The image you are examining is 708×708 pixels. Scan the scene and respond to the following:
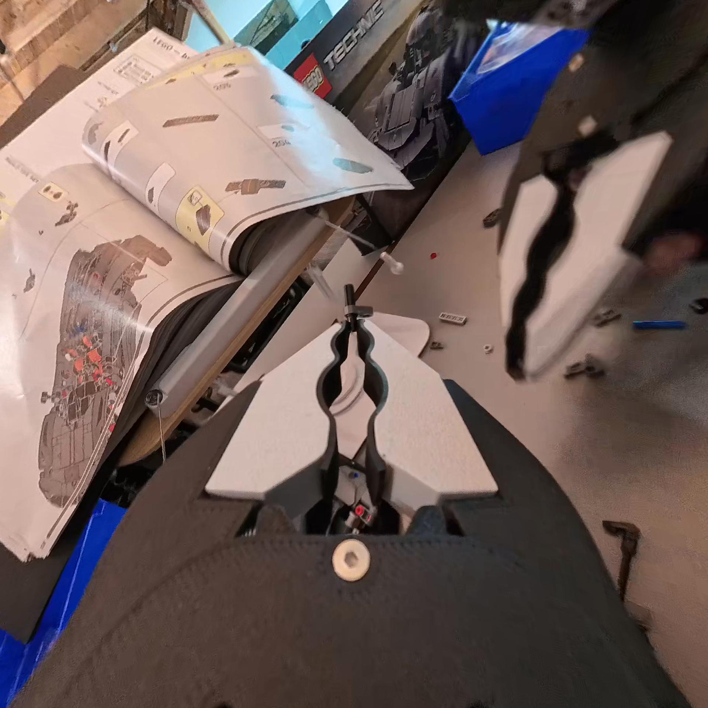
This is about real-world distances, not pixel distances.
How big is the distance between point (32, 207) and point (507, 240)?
35.6 cm

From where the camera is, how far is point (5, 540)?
0.21m

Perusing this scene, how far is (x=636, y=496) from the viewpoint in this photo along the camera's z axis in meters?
0.17

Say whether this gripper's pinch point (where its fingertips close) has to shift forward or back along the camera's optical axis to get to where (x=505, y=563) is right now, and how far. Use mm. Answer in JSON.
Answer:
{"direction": "back", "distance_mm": 103}

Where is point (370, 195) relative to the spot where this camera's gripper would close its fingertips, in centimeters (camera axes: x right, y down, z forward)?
(2.5, -22.7, 30.3)

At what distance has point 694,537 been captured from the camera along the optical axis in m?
0.15

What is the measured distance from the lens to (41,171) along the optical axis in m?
0.28

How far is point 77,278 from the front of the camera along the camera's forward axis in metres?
0.21

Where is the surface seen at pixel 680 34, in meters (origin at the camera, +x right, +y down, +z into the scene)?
(0.113, -0.111, 0.103)

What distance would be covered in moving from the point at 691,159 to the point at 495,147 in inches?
18.18

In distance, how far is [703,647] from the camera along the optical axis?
0.424ft

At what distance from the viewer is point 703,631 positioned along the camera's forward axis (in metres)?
0.13

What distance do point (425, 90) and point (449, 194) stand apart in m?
0.16

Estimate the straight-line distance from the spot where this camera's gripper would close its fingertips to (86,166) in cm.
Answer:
30.0

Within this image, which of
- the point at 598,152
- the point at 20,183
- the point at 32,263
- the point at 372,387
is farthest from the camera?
the point at 20,183

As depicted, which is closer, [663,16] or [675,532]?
[663,16]

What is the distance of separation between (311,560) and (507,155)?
1.843 feet

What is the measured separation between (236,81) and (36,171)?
0.20 meters

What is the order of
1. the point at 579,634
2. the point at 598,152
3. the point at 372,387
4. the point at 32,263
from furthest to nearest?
the point at 32,263
the point at 598,152
the point at 372,387
the point at 579,634

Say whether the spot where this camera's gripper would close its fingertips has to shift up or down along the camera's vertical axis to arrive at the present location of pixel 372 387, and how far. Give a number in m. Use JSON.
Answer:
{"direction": "down", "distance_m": 0.027}

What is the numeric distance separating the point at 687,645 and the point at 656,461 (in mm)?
82

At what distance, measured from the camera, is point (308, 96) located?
30.9cm

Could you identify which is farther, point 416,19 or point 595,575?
point 416,19

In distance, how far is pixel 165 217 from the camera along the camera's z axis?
231 millimetres

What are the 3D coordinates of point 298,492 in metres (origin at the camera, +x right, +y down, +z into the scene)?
(-0.013, 0.032, 0.068)

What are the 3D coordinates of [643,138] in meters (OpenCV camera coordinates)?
(0.107, -0.080, 0.110)

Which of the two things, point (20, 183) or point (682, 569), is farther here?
point (20, 183)
